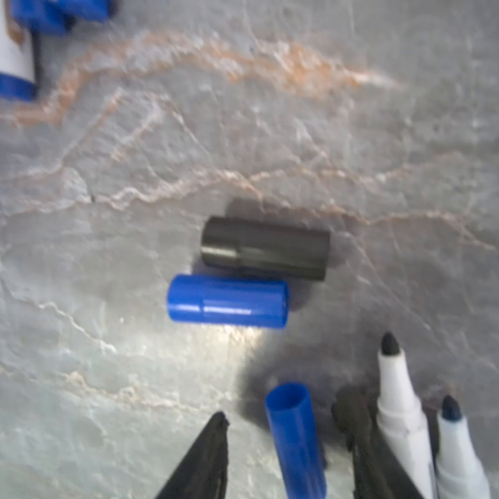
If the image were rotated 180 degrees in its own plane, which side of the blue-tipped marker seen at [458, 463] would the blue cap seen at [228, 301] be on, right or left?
right
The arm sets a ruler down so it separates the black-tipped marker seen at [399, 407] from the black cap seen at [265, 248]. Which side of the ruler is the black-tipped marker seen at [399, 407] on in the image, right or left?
right
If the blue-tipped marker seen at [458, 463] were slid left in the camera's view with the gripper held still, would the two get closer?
yes
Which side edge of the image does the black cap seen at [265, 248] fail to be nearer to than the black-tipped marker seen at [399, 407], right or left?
right
